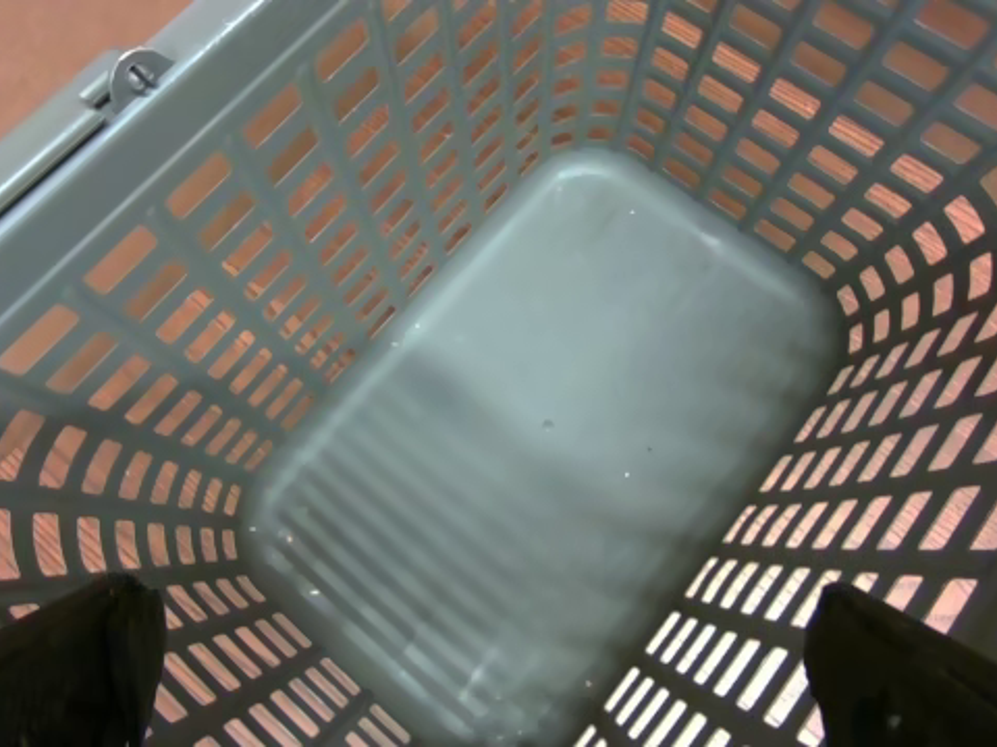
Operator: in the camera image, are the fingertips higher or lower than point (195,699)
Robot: higher
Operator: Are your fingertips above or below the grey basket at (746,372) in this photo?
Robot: below
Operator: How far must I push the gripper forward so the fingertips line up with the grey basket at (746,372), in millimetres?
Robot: 273 mm
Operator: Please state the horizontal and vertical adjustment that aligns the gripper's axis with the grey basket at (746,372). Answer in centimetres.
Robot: 15.4 cm to the right; 9.4 cm down
